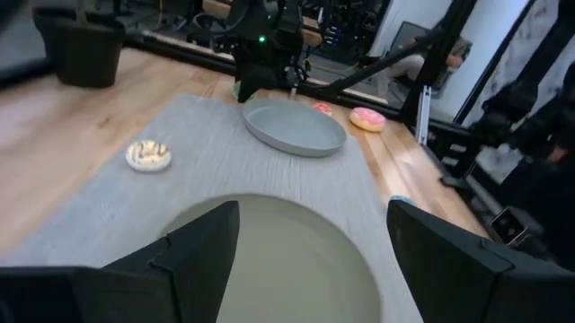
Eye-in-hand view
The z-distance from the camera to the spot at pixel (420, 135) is 69.7 cm.
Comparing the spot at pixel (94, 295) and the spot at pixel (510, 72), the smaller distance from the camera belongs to the spot at pixel (94, 295).
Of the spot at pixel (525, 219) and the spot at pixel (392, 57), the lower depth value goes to the spot at pixel (525, 219).
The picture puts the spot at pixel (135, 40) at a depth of 70.5 cm.
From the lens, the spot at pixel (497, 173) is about 242.6 cm away.
